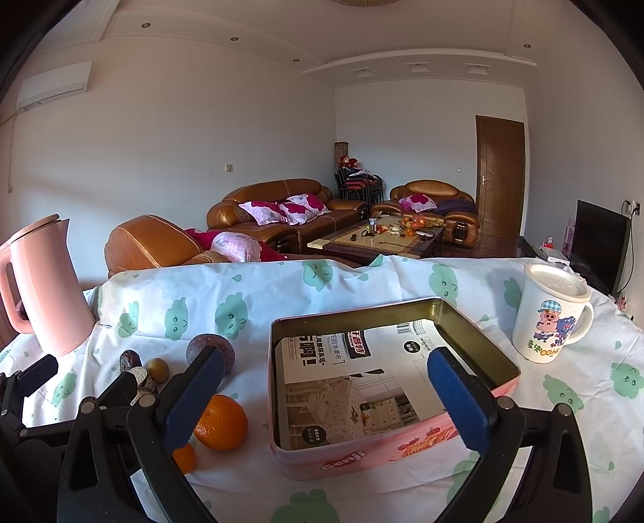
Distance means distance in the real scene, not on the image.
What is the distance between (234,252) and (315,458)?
128.7 cm

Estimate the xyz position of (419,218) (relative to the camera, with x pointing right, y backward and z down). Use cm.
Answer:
(87.3, -212.3, -54.5)

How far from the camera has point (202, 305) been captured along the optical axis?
306mm

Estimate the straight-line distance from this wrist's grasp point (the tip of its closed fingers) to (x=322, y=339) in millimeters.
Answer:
142

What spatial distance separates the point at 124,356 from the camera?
0.656 ft

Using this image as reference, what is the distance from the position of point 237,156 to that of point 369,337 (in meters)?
2.999

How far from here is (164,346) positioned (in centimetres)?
26.6

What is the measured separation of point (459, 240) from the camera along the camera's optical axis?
288.6 cm

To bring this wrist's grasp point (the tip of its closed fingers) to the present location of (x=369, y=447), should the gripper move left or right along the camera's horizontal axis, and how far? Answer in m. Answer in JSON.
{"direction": "right", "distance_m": 0.026}

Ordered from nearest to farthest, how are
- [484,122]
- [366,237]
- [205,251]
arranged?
[205,251] < [366,237] < [484,122]

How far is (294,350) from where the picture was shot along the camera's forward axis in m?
0.256

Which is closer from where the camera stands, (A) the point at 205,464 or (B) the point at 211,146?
(A) the point at 205,464

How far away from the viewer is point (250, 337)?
0.287 meters

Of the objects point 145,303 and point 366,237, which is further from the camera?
point 366,237

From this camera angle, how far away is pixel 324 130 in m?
3.866

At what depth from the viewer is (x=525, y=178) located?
9.291 ft

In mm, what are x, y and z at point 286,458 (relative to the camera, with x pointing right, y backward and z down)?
(-22, -115, 106)

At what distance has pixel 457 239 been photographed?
9.510ft

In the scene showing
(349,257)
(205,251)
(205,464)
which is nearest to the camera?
(205,464)

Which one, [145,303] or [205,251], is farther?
[205,251]

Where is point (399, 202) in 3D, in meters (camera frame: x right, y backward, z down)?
(1.106, -3.442, -1.116)

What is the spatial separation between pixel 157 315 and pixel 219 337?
0.158 meters

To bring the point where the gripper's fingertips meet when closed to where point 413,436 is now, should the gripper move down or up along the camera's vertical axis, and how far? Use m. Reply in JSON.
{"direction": "down", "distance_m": 0.066}

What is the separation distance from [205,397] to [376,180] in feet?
14.260

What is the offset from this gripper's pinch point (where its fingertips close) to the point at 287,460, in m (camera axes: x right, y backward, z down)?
(-0.023, 0.013, 0.072)

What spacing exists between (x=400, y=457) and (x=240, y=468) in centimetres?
11.9

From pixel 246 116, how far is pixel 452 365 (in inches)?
132.53
